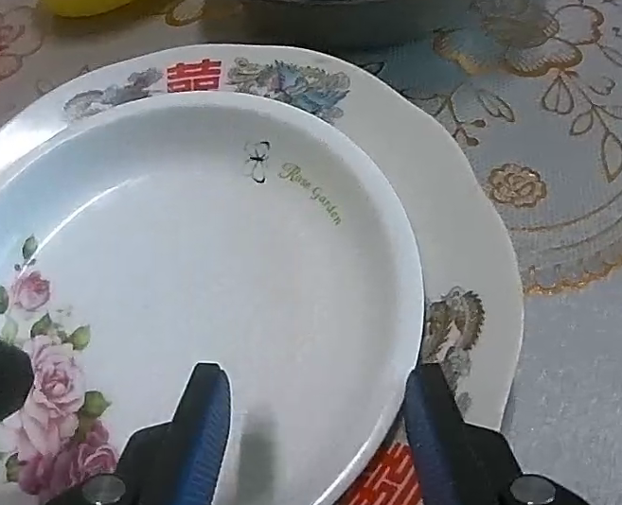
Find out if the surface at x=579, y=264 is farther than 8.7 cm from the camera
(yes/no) yes
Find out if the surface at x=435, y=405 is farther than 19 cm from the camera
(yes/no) no
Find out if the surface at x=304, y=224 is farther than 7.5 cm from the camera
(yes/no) yes
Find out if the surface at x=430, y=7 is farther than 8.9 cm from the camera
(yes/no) yes
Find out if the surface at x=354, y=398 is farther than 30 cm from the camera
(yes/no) no
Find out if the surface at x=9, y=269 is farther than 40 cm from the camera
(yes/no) no
